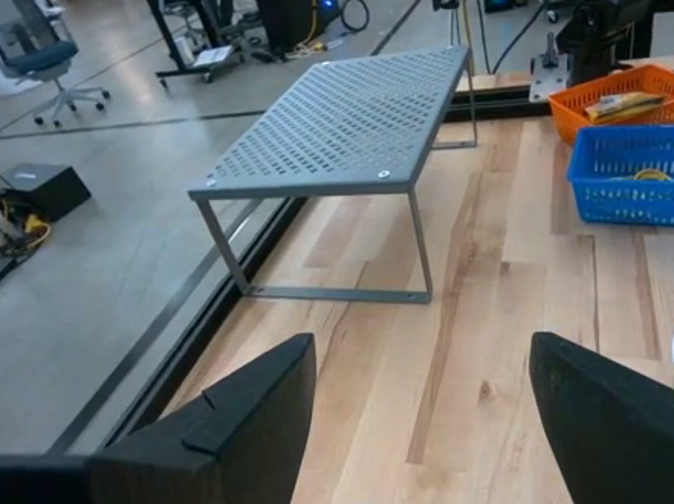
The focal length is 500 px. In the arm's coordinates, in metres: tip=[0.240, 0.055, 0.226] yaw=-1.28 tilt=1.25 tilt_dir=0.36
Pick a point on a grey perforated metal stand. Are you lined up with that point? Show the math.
Grey perforated metal stand: at (338, 142)
Spot straight below the gripper: below the picture
Gap right in the picture ≈ -0.076 m
Gap up in the picture ≈ 0.362 m
Picture right, in the arm's axes = (cos(yaw), sin(yaw)) = (cos(-1.28), sin(-1.28)) = (0.287, -0.958)
Picture up, in the arm's axes = (-sin(yaw), cos(yaw)) = (0.958, 0.287)
Move = gap right * picture right + gap up * picture up = -0.076 * (0.287, -0.958) + 0.362 * (0.958, 0.287) = (0.325, 0.177) m
New position = tip + move = (0.240, 0.055) + (0.325, 0.177) = (0.565, 0.232) m
Distance to move = sqrt(0.325^2 + 0.177^2) = 0.370 m
Lined up (within 0.02 m)? 0.370 >= 0.02, so no
